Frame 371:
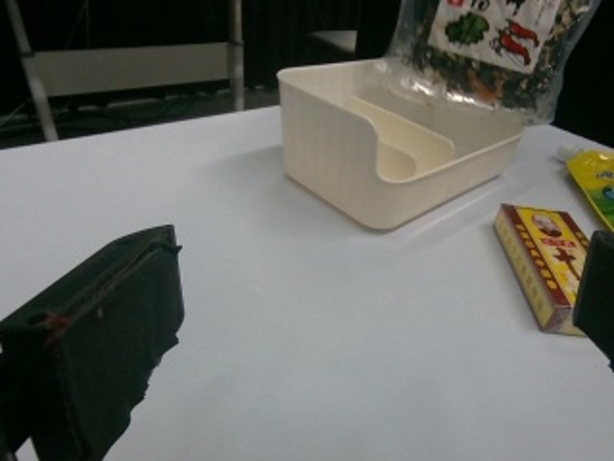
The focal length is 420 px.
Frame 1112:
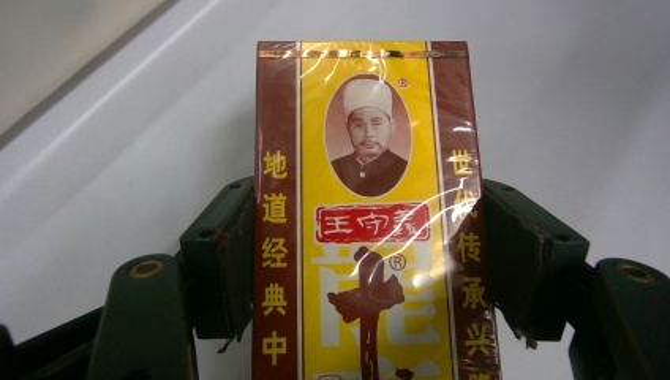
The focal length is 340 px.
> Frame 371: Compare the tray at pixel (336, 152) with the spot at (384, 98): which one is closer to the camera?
tray at pixel (336, 152)
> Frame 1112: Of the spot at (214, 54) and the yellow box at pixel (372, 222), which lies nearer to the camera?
yellow box at pixel (372, 222)
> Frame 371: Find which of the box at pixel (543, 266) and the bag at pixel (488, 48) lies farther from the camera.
bag
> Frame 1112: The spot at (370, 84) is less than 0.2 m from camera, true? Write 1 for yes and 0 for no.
1
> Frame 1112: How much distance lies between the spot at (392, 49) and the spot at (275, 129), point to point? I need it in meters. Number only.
0.036
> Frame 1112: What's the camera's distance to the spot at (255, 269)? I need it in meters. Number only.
0.074
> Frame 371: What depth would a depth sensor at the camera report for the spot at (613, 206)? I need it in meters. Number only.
0.362
